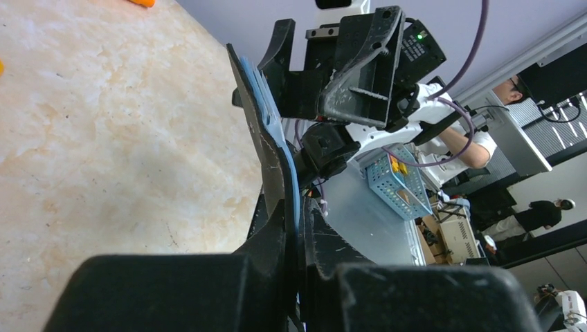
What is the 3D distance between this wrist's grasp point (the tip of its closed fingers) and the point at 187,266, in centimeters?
11.6

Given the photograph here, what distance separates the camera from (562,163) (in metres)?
3.84

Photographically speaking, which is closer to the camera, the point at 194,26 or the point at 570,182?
the point at 194,26

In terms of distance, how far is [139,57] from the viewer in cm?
46.3

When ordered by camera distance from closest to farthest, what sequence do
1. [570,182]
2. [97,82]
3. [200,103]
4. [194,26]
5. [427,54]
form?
[427,54] → [97,82] → [200,103] → [194,26] → [570,182]

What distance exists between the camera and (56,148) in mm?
302

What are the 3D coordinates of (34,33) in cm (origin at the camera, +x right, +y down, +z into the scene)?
(-31.3, -15.8, 35.2)

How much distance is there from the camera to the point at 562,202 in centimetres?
364.2

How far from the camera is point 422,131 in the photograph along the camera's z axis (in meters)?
0.60

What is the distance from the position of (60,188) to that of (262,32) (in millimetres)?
566

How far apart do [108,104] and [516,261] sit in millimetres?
4577

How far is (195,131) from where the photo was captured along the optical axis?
0.47 meters

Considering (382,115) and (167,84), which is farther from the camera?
(167,84)

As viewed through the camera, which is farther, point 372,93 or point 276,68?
point 276,68

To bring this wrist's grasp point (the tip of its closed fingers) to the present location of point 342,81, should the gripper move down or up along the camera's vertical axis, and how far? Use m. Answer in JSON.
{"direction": "up", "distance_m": 0.081}

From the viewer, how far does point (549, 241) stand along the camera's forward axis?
353.5cm

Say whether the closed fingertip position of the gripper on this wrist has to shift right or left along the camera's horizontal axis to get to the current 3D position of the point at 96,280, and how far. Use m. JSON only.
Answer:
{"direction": "left", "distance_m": 0.023}

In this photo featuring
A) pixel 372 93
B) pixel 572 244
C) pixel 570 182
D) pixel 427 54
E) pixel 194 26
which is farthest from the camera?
pixel 570 182

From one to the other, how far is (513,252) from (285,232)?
183.37 inches

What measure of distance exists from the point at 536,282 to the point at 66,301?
4.88m

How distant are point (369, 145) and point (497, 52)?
44.1 centimetres

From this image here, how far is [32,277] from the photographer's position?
239 millimetres

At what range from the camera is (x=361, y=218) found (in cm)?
71.9

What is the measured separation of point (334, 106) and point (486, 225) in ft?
15.44

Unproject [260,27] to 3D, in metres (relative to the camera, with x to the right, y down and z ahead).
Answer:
(-0.090, -0.329, 0.707)

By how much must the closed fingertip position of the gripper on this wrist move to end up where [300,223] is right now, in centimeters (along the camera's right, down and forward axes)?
(0.1, 0.2, -3.5)

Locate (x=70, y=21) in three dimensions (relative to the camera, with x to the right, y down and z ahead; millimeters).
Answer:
(-309, -196, 400)
